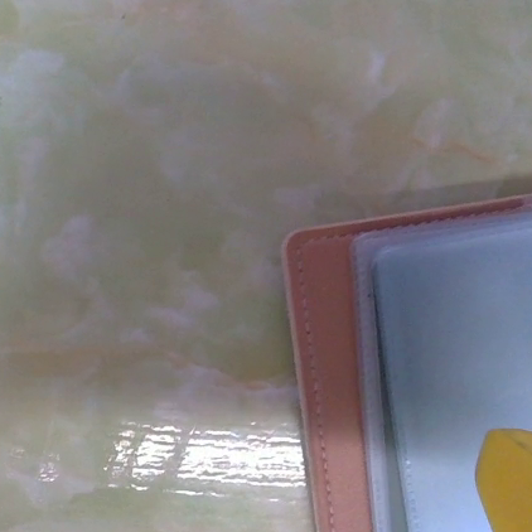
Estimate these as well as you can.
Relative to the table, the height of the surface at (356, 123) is 0.0 centimetres.
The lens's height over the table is 11.9 centimetres.
